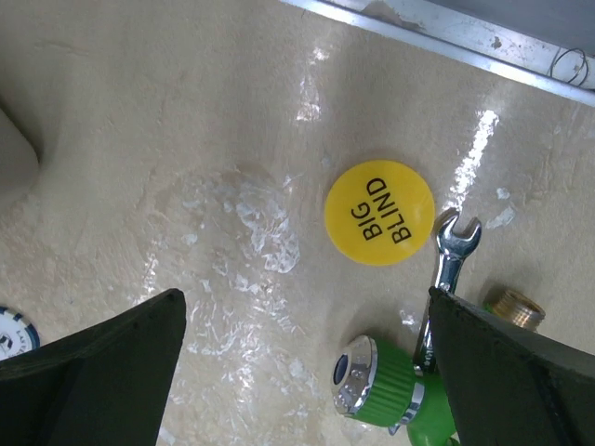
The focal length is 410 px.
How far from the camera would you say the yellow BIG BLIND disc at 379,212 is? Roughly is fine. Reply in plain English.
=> The yellow BIG BLIND disc at 379,212 appears at a camera distance of 18 centimetres.
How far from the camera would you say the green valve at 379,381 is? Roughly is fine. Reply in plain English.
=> The green valve at 379,381 appears at a camera distance of 18 centimetres.
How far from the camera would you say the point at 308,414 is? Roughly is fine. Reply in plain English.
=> The point at 308,414 appears at a camera distance of 23 centimetres.
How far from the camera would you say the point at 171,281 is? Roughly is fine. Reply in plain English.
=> The point at 171,281 appears at a camera distance of 21 centimetres.
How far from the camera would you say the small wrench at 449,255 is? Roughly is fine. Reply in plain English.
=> The small wrench at 449,255 appears at a camera distance of 19 centimetres.
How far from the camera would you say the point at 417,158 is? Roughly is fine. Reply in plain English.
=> The point at 417,158 appears at a camera distance of 18 centimetres.
